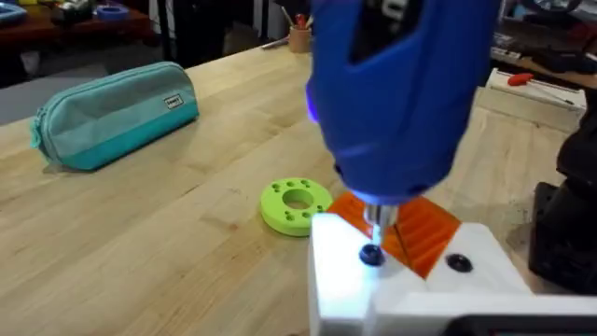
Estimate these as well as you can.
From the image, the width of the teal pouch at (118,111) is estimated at 0.096 m.
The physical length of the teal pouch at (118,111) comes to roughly 0.215 m.
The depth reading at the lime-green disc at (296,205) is 0.413 m.
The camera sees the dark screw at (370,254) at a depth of 0.094 m.
